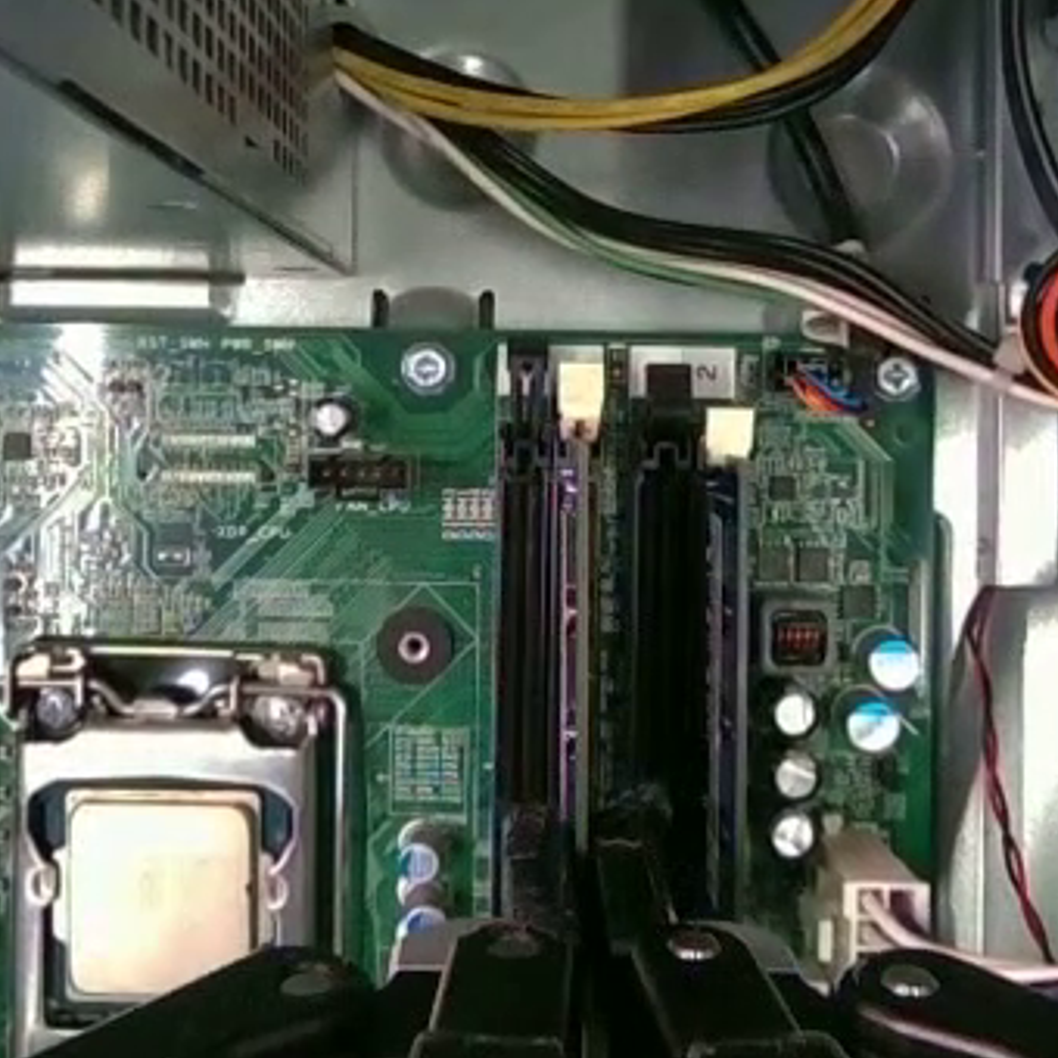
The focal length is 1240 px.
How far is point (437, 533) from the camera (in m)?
0.192
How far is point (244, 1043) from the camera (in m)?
0.092
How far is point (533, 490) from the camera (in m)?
0.180
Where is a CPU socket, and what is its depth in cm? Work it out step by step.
Location: (178, 767)
Edge pixels: (19, 848), (340, 842)
Span in pixels = sqrt((340 - 19)**2 + (848 - 842)**2) = 321 px
Actual span ~ 4.9 cm
Distance = focal length * actual span / span in pixels = 1240 * 4.9 / 321 = 18.9 cm
